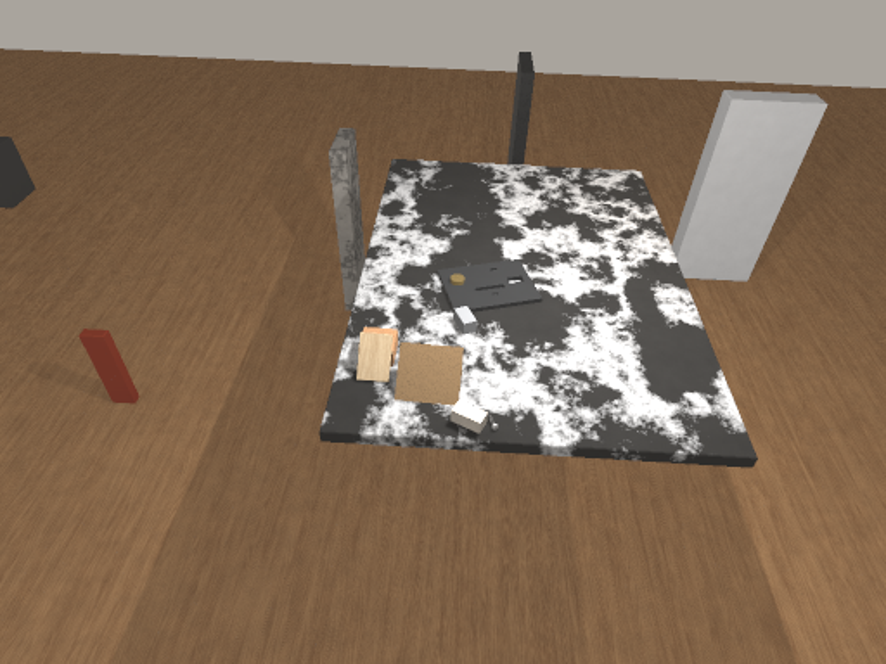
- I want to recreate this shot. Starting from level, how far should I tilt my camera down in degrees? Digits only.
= 42
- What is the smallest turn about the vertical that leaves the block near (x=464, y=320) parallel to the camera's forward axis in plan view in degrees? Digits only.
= 23
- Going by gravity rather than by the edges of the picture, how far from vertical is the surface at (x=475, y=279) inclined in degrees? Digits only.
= 88
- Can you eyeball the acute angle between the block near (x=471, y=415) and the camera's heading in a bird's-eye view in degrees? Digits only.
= 62
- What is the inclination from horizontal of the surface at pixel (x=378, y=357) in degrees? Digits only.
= 44
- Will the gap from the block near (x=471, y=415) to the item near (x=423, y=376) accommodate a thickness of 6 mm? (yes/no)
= yes
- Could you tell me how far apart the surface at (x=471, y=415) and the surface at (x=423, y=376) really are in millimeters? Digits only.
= 127
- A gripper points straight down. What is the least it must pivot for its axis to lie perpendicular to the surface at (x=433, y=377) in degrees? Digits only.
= 39
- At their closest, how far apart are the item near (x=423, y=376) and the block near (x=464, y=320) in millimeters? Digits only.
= 111
